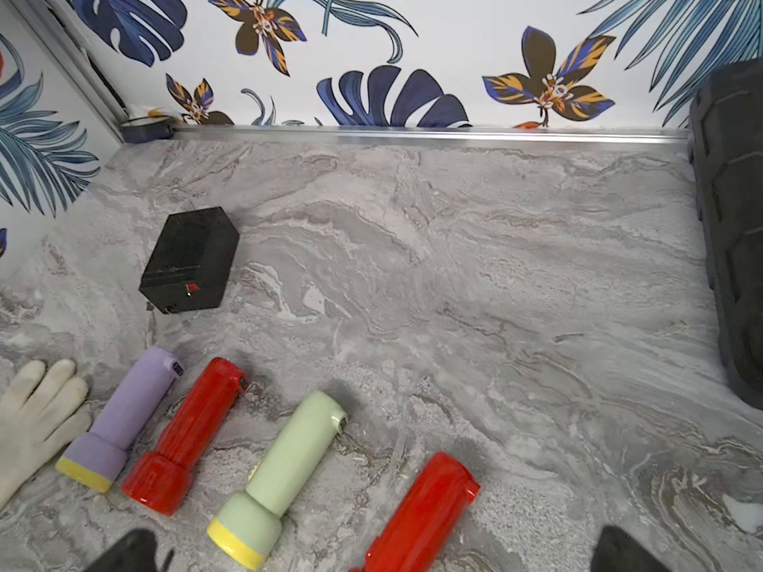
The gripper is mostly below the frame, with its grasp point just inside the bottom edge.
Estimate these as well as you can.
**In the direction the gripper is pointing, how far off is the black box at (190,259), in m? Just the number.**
0.364

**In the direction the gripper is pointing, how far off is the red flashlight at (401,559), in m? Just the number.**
0.119

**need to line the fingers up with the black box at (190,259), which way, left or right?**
left

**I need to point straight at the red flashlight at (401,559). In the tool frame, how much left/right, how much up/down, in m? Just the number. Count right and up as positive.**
[0.013, -0.170]

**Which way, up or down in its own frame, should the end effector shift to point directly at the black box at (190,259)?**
down

